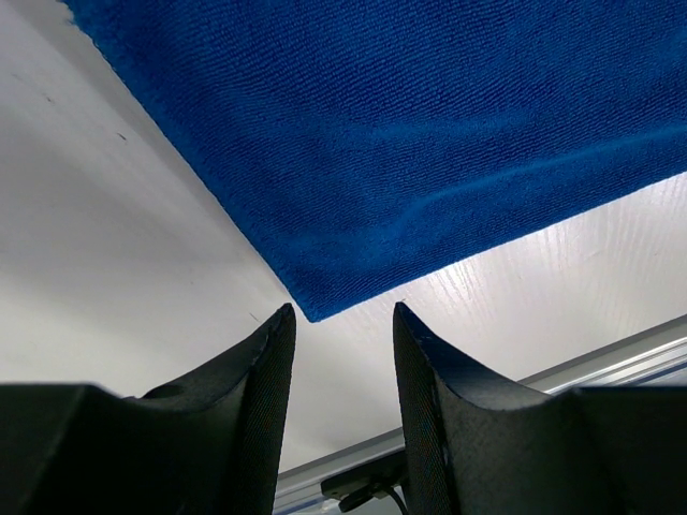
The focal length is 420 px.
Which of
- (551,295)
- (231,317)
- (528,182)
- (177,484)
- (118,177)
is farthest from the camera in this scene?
(551,295)

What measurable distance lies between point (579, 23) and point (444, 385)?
0.110 metres

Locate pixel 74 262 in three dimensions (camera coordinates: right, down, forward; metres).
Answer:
(-0.096, 0.004, 0.146)

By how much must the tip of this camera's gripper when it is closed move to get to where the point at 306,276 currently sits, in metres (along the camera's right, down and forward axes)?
(-0.013, -0.008, 0.020)

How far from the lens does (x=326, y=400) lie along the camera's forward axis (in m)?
0.265

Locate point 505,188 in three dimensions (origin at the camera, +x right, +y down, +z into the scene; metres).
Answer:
(0.062, -0.025, 0.157)

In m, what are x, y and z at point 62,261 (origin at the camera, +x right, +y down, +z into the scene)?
(-0.099, 0.003, 0.145)

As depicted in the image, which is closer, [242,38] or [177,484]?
[177,484]

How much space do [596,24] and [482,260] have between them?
10.0 centimetres

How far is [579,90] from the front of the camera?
0.435 feet

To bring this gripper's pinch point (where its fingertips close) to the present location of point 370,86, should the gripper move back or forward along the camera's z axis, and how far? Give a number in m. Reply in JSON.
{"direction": "back", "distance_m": 0.031}

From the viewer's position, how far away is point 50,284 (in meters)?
0.152

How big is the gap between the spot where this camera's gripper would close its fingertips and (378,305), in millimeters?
53

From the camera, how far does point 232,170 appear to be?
0.427 ft

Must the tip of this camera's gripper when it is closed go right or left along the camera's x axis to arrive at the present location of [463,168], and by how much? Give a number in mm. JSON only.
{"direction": "right", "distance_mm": 44}

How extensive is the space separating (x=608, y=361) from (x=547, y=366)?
0.195 ft

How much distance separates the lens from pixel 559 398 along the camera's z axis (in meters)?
0.039

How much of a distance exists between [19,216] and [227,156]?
0.224ft

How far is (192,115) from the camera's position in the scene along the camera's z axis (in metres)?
0.115

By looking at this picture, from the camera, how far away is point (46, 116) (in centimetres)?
10.8

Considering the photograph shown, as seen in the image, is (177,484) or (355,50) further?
(355,50)

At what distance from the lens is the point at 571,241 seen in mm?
194

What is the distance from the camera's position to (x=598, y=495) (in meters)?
0.033

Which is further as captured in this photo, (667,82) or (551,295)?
(551,295)

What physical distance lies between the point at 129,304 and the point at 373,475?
12.40 inches

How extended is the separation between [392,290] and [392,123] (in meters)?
0.086

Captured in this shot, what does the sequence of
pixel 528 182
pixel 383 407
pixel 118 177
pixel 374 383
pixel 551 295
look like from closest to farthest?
1. pixel 118 177
2. pixel 528 182
3. pixel 551 295
4. pixel 374 383
5. pixel 383 407
